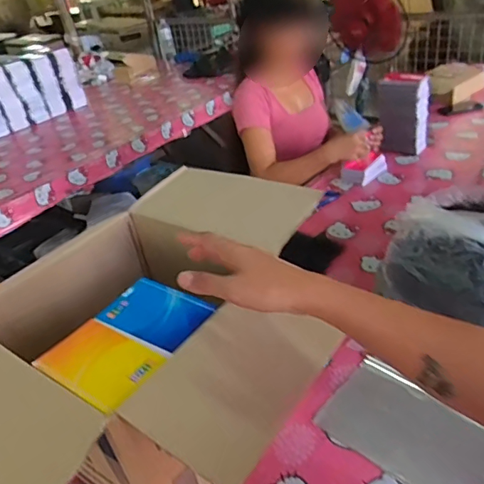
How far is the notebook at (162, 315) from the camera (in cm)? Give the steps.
Edge pixels: (95, 318), (215, 308)
Actual size ≈ 14.2 cm
Size in pixels = √((215 − 95)² + (318 − 308)²) = 120 px
Focal length ≈ 470 px
Distance from the camera = focal length × actual size / size in pixels = 470 × 14.2 / 120 = 55.6 cm
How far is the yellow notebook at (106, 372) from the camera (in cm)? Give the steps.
Edge pixels: (32, 364), (165, 357)
Actual size ≈ 14.2 cm
Size in pixels = √((165 − 32)² + (364 − 357)²) = 133 px
Distance from the camera = focal length × actual size / size in pixels = 470 × 14.2 / 133 = 50.2 cm
